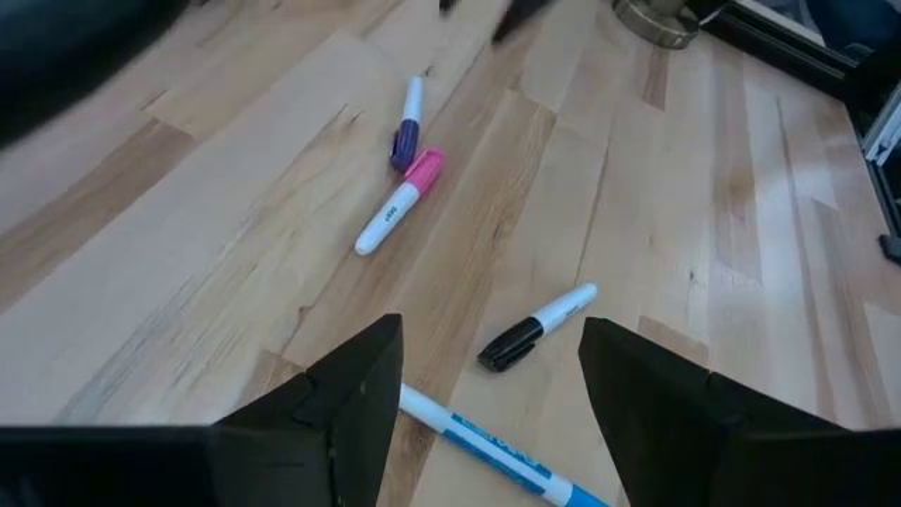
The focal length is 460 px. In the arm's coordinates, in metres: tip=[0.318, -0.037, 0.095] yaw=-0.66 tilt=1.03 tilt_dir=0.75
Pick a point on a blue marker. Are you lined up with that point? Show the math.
Blue marker: at (479, 444)
Spot straight below the gripper: (413, 452)
Error right in the picture ≈ 0.027 m
Error up in the picture ≈ 0.003 m
Picture right, in the arm's axes = (cos(yaw), sin(yaw)) = (cos(-0.66), sin(-0.66)) = (0.790, -0.613)
Picture up, in the arm's axes = (-sin(yaw), cos(yaw)) = (0.613, 0.790)
Move = error right × picture right + error up × picture up = 0.027 × (0.790, -0.613) + 0.003 × (0.613, 0.790) = (0.023, -0.014) m
Target = tip + move = (0.318, -0.037) + (0.023, -0.014) = (0.341, -0.051) m
Distance to move = √(0.023² + (-0.014)²) = 0.027 m
Lined up (within 0.02 m)? 0.027 ≥ 0.02, so no
